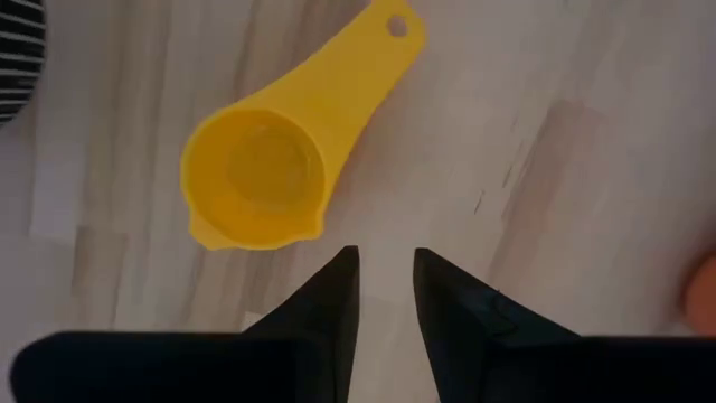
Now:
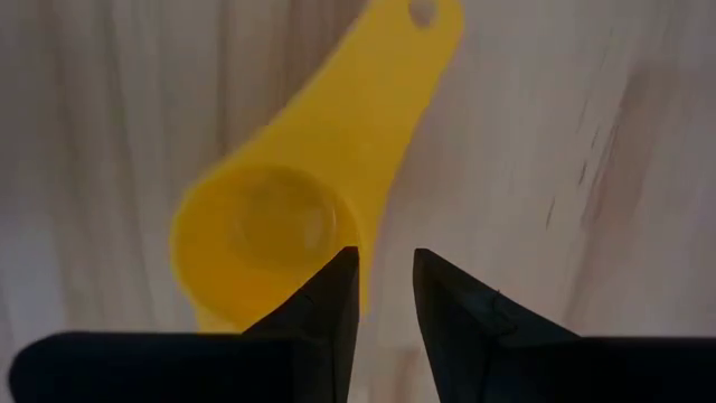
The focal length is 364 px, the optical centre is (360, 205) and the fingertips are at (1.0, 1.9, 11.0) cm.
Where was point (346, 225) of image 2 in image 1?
[317, 172]
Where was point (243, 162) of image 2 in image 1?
[250, 106]
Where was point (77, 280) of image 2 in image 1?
[96, 192]
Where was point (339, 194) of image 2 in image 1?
[316, 146]
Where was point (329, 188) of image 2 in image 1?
[310, 140]
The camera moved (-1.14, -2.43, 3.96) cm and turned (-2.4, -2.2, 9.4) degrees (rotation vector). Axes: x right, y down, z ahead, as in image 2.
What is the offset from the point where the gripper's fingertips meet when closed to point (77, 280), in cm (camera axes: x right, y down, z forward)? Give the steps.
Match in image 1: (96, 192)
Lens distortion: small
Corrected for the turn = (96, 192) rotated by (2.4, 2.2, -9.4) degrees = (117, 218)
Parallax in y = 218 - 280 = -62 px
Pixels from centre = 218 - 205 = 13 px
Depth = (focal length * move down - pixels from centre * move ahead) / parallax = (364 * (-2.43) - 13 * 3.96) / (-62) = (-884.52 - 51.48) / (-62) = -936 / (-62) = 15.1 cm
Right of the camera ~ -11.9 cm
Down from the camera ~ 3.2 cm
Offset = (right, down, depth) - fingertips = (-11.9, 3.2, 15.1) - (1.0, 1.9, 11.0) = (-12.9, 1.3, 4.1) cm
Between the fingers? no
